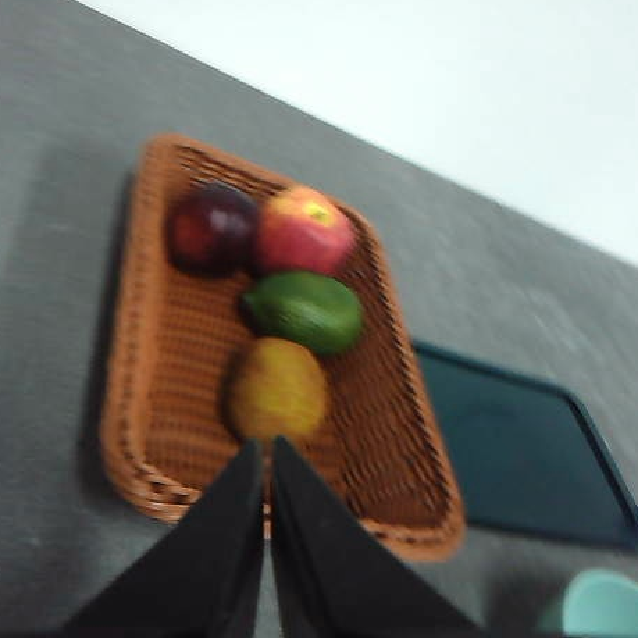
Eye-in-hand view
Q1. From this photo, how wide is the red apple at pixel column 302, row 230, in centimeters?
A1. 7.1 cm

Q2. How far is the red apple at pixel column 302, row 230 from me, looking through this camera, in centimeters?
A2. 42.7 cm

